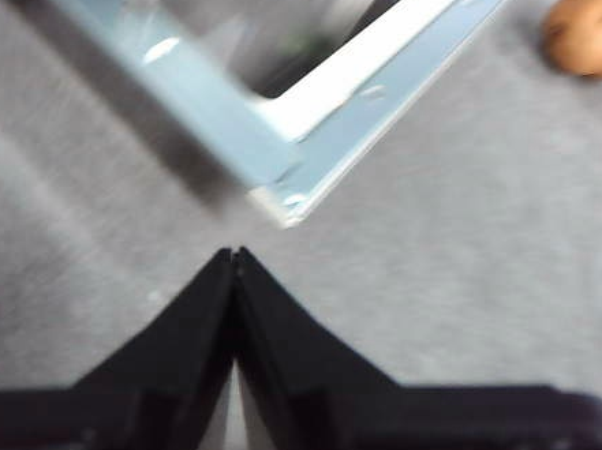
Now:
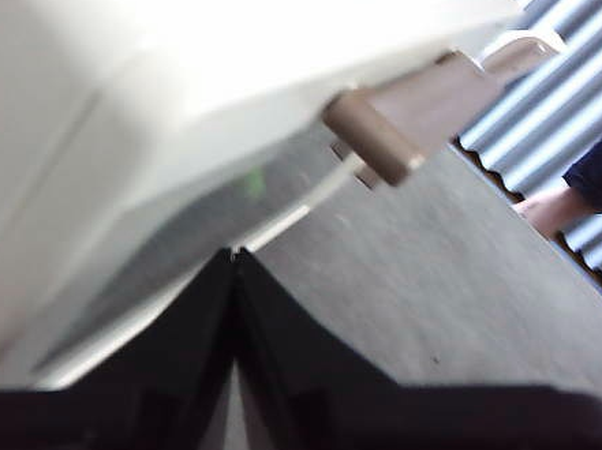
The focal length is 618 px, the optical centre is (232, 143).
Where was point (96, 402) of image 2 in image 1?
on the gripper
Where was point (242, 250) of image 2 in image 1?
on the gripper
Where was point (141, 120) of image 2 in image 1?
out of view
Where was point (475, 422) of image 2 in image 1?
on the gripper
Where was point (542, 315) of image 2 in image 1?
out of view
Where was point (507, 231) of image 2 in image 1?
out of view
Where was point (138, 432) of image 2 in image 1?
on the gripper
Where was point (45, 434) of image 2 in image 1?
on the gripper
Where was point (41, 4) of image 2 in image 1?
out of view
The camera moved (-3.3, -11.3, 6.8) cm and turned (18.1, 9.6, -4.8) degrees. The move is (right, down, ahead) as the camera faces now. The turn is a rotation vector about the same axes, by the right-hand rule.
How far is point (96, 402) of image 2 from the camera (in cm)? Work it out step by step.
Match in image 1: it moves with the camera, so can't triangulate
Estimated depth ≈ 5.6 cm
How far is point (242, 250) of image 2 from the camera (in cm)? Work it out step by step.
Match in image 1: it moves with the camera, so can't triangulate
Estimated depth ≈ 12.6 cm
